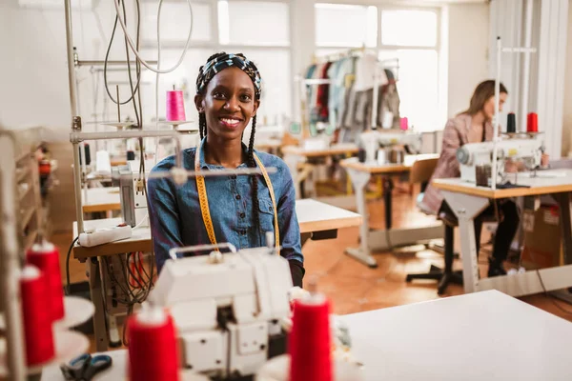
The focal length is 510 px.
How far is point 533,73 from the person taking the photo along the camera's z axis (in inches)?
177

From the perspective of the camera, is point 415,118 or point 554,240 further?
point 415,118

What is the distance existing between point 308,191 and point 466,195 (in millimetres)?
3459

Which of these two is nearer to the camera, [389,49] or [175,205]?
[175,205]

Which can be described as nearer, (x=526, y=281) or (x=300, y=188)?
(x=526, y=281)

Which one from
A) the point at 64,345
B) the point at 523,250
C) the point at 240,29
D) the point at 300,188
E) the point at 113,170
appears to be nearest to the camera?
the point at 64,345

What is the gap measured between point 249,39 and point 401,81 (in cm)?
228

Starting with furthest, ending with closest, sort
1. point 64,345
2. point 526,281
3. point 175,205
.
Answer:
point 526,281 > point 175,205 > point 64,345

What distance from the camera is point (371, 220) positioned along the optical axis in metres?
5.55

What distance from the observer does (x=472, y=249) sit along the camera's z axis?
9.61ft

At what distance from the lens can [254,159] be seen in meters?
1.62

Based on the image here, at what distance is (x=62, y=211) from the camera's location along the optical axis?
5.21 m

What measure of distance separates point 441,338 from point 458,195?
195 cm

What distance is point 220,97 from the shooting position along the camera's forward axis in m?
1.50

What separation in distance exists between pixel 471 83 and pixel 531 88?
3896 mm

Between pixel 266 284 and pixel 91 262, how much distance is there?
54.7 inches

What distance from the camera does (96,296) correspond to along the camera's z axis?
2.08m

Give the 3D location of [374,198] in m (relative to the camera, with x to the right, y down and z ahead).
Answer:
(1.13, 0.10, 6.52)

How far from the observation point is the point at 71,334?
74 centimetres

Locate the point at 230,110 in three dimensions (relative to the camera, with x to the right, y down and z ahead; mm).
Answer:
(-164, -234, 1502)

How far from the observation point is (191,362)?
0.81m

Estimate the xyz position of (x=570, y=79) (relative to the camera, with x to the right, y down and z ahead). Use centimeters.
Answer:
(251, -98, 449)

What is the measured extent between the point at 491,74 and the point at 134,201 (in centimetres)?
443
